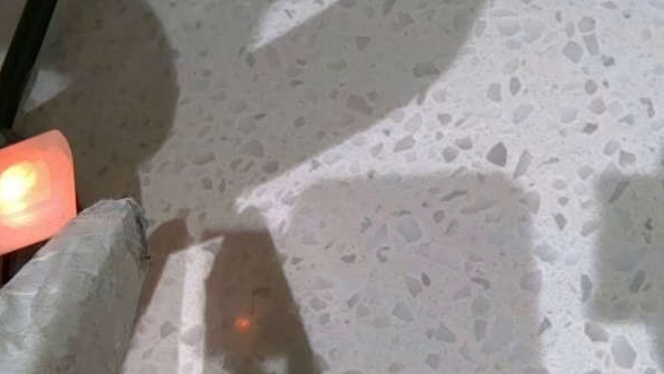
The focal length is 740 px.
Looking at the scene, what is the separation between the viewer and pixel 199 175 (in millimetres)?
167

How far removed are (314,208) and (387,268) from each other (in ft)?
0.070

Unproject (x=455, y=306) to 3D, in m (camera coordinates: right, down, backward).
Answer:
(0.023, 0.022, -0.135)

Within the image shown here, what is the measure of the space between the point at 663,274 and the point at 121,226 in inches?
3.57

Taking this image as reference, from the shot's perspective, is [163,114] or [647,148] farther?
[163,114]

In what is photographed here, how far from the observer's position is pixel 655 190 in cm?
12.9

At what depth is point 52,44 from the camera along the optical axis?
19.8cm

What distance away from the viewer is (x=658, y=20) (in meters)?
0.141

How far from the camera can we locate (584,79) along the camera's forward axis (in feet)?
0.467

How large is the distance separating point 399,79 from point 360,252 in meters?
0.038

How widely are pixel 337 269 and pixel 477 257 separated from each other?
2.8 cm

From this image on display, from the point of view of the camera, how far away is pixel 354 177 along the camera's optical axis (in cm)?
15.2

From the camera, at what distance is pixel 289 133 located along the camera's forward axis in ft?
0.531

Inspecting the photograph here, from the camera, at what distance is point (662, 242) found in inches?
4.95

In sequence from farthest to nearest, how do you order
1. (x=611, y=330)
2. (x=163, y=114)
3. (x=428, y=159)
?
(x=163, y=114) > (x=428, y=159) > (x=611, y=330)

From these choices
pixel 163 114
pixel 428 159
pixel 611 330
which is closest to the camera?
pixel 611 330

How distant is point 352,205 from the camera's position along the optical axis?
0.492 ft

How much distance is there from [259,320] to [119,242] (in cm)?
4.3

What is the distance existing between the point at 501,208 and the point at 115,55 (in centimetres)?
10.6

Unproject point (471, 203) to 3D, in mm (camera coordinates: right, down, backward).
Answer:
(27, 3, -141)

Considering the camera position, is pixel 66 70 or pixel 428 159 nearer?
pixel 428 159

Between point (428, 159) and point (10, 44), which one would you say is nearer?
point (428, 159)

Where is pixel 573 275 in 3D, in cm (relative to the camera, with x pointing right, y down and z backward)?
(4.3, 1.6, -12.9)
